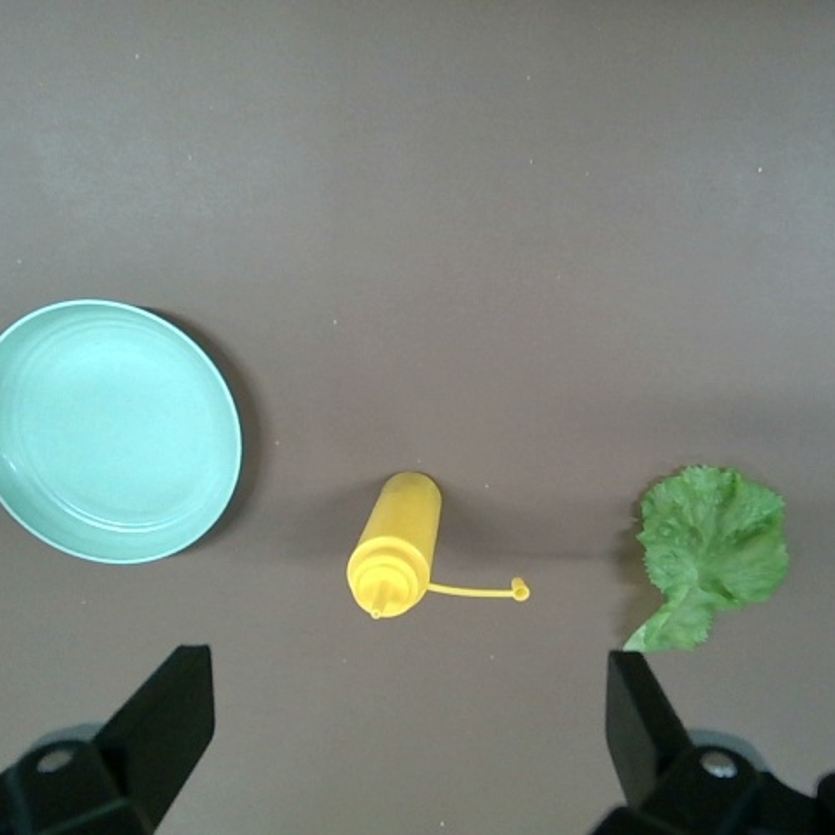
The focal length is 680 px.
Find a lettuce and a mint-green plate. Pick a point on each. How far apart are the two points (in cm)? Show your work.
Lettuce: pixel (712, 526), depth ≈ 51.3 cm
Mint-green plate: pixel (105, 421), depth ≈ 50.2 cm
Difference across the image ≈ 46.6 cm
Depth difference = 51.3 − 50.2 = 1.1 cm
Straight-line distance = √(difference across the image² + depth difference²) = √(46.6² + 1.1²) = 46.6 cm
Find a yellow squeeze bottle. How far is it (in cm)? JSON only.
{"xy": [392, 557], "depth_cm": 37.2}
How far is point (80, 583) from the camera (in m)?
0.54
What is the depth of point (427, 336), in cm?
49.1
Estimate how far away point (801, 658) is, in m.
0.55
